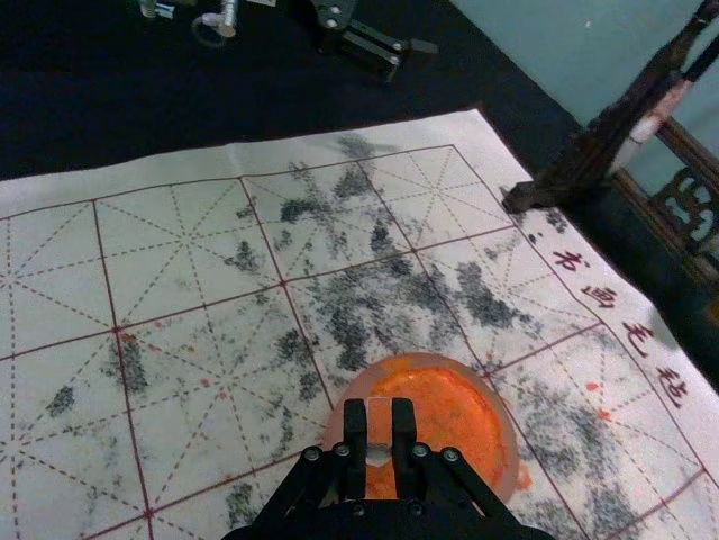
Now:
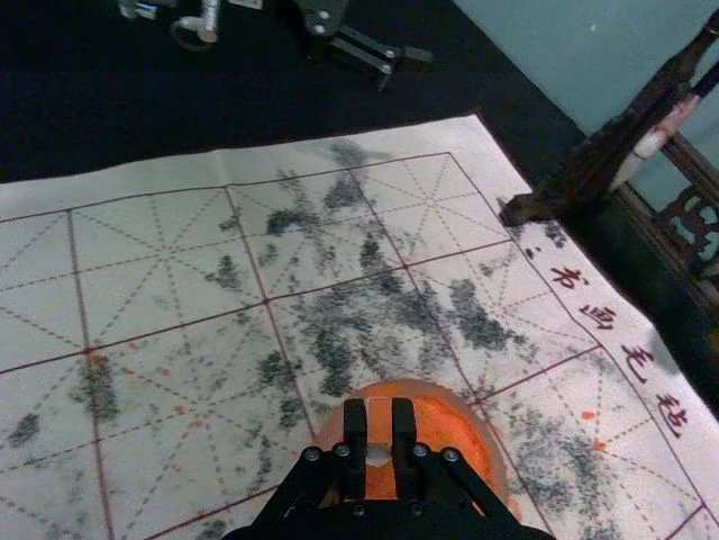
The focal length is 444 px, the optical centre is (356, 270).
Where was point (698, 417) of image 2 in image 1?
[697, 389]
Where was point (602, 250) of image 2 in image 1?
[602, 234]
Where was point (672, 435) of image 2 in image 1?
[673, 405]
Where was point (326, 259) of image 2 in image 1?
[338, 244]
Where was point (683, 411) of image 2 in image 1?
[683, 383]
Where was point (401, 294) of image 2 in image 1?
[411, 276]
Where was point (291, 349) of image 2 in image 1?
[308, 327]
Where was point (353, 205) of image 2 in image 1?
[362, 194]
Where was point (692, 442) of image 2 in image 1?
[692, 412]
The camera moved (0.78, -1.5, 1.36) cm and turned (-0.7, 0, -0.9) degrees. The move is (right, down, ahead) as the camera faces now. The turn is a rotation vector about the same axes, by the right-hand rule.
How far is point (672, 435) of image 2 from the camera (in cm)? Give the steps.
In image 1: (673, 405)
Lens distortion: small
Without the rotation = (673, 405) rotated by (0.7, 0, 0.9) degrees = (670, 404)
Shift in y = 404 - 435 = -31 px
Pixels from centre = 404 - 270 = 134 px
Depth = (focal length × move down - pixels from centre × move ahead) / shift = (444 × (-1.5) - 134 × 1.36) / (-31) = (-666 - 182.24) / (-31) = -848.24 / (-31) = 27.4 cm
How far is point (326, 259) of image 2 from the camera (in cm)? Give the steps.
In image 1: (338, 244)
Lens distortion: small
Without the rotation = (338, 244) rotated by (0.7, 0, 0.9) degrees = (338, 238)
Shift in y = 238 - 259 = -21 px
Pixels from centre = 238 - 270 = -32 px
Depth = (focal length × move down - pixels from centre × move ahead) / shift = (444 × (-1.5) - (-32) × 1.36) / (-21) = (-666 - (-43.52)) / (-21) = -622.48 / (-21) = 29.6 cm
